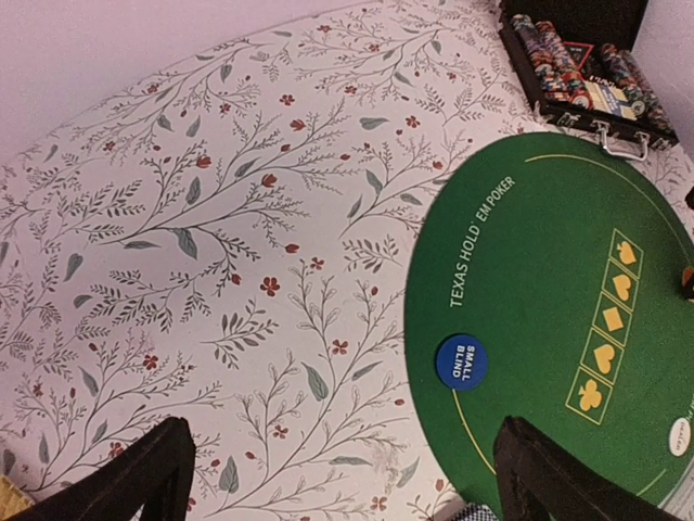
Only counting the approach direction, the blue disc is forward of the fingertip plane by 7 in.
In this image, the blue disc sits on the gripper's right.
